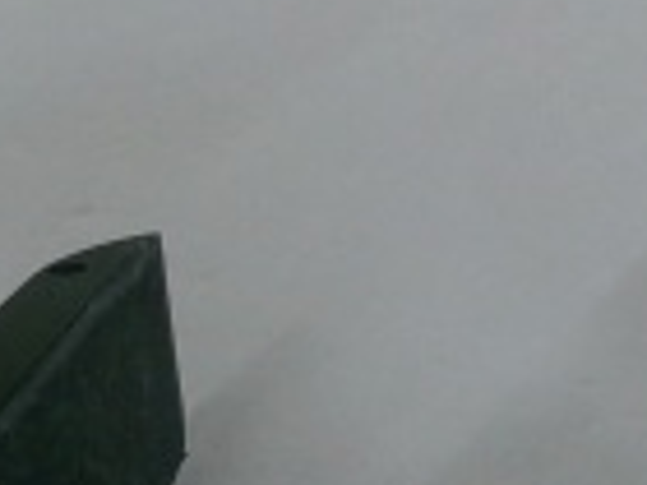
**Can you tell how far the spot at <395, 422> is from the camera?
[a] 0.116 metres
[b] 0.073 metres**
a

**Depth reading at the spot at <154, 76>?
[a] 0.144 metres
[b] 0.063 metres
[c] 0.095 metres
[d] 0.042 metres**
a

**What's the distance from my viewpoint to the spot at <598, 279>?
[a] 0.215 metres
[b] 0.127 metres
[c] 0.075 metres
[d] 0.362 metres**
b

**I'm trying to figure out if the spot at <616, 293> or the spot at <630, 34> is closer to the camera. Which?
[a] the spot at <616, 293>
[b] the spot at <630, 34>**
a

